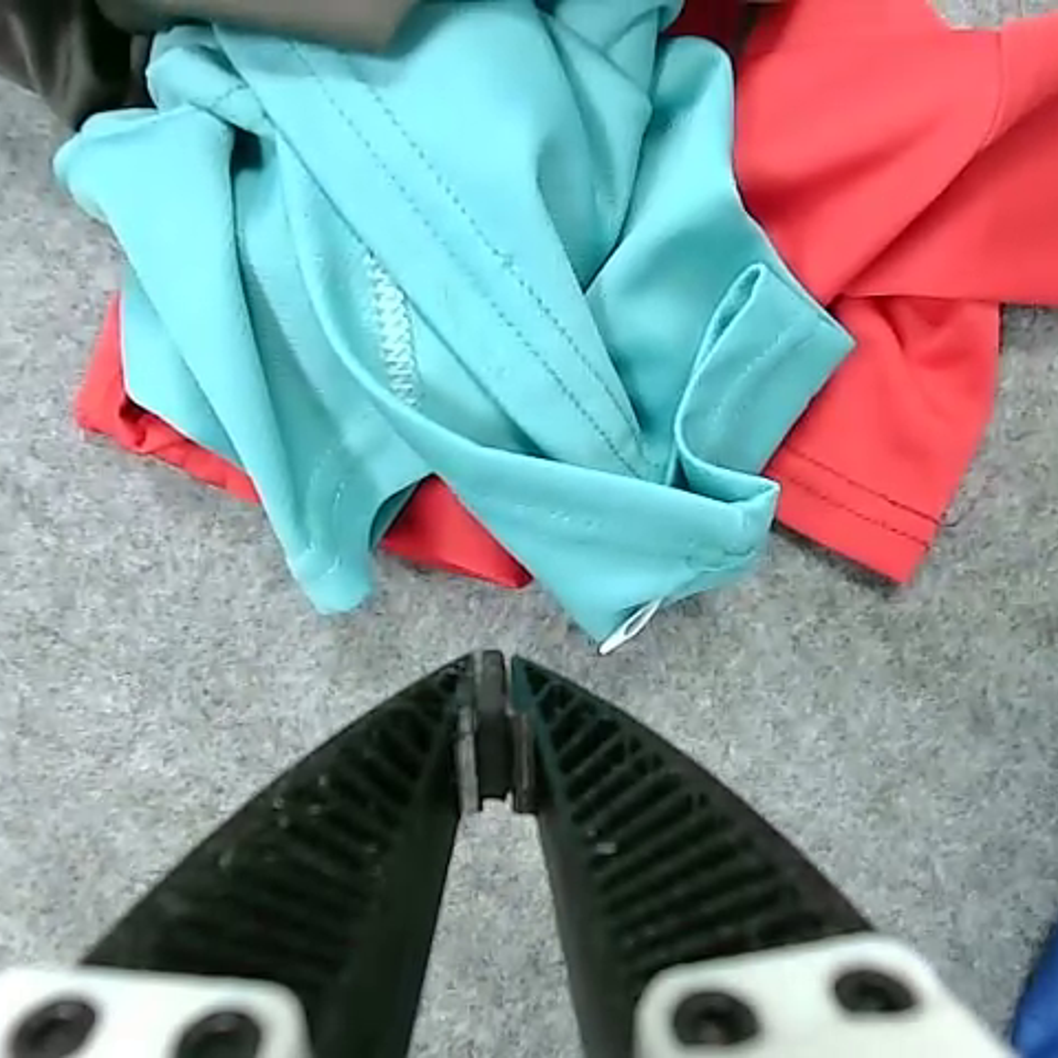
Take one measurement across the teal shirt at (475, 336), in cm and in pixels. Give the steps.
Actual size ≈ 12.2 cm
Edges: (353, 54), (605, 634)
Apparent size = √((605 - 353)² + (634 - 54)²) = 632 px
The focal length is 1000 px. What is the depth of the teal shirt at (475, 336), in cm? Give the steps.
Depth = focal length · actual size / apparent size = 1000 · 12.2 / 632 = 19.3 cm
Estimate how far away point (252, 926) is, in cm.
8.5
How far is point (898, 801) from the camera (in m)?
0.259
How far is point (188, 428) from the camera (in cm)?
20.9
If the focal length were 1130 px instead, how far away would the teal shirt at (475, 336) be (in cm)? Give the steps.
Depth = focal length · actual size / apparent size = 1130 · 12.2 / 632 = 21.8 cm
